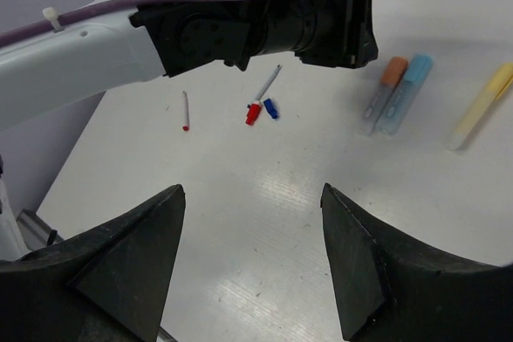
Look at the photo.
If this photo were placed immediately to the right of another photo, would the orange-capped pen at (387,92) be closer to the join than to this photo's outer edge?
no
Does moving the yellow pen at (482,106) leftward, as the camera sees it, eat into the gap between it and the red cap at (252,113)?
yes
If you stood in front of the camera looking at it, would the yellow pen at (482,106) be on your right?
no
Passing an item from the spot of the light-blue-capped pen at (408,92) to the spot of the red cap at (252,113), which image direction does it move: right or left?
left
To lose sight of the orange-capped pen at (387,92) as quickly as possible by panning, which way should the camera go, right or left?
left
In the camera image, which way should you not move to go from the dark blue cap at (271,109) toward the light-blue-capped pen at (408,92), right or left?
left
